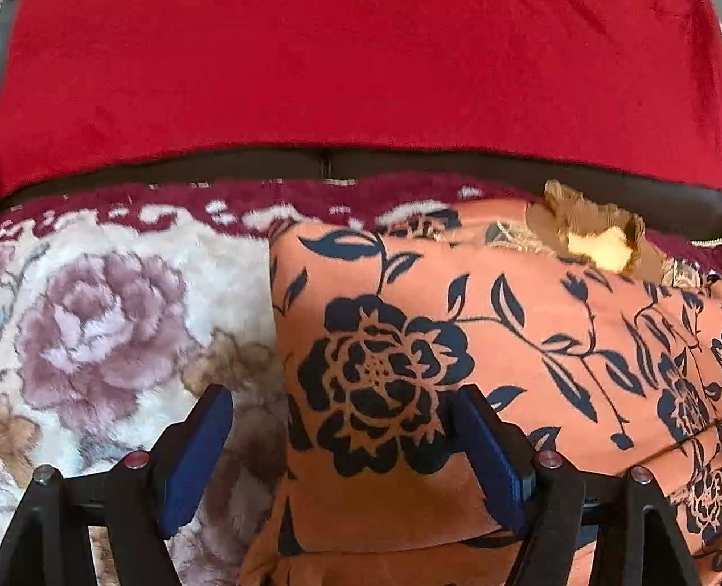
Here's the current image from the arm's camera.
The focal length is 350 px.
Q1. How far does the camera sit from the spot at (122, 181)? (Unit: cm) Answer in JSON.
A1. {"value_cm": 29.7}

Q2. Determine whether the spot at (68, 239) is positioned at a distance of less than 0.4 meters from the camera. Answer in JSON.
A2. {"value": true}

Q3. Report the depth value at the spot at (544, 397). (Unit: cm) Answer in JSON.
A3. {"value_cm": 12.3}

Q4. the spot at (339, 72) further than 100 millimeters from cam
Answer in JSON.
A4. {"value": true}

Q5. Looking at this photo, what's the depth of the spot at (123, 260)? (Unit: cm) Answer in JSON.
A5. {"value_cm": 20.9}

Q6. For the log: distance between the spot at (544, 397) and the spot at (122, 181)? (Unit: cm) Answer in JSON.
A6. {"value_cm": 40.5}

